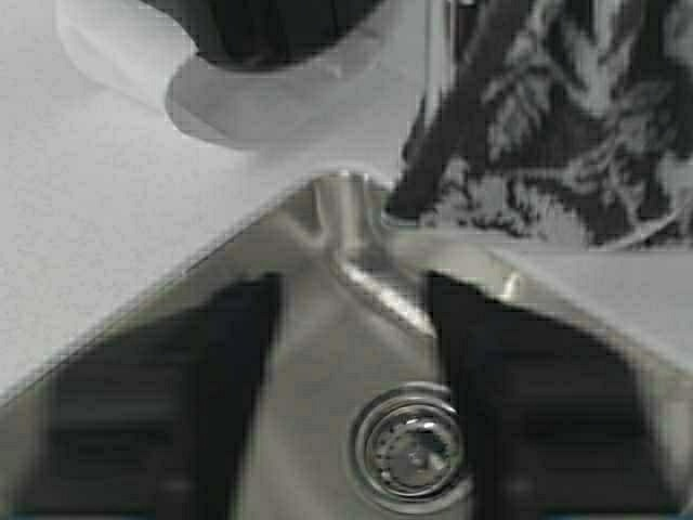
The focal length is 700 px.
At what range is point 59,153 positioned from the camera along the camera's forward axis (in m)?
0.55

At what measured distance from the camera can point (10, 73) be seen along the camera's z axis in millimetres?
631

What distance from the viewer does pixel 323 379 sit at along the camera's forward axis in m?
0.55

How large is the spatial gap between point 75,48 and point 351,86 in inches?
8.09

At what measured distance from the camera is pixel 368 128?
533 mm

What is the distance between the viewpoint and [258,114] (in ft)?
1.81

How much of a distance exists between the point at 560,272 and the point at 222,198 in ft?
0.79

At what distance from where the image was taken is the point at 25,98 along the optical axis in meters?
0.60

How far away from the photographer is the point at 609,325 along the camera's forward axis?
40.4 cm

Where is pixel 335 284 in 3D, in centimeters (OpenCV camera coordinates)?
(-3.3, 3.1, 54.6)

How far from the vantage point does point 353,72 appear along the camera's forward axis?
0.55 meters

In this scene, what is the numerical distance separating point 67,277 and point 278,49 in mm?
209

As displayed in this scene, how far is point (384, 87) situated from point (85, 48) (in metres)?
0.21

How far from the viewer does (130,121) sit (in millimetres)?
567

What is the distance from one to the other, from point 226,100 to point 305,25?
130 mm

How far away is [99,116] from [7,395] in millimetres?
251

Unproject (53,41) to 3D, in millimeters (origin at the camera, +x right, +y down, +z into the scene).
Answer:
(-308, -194, 660)

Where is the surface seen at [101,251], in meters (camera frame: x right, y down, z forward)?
(-0.191, 0.005, 0.480)
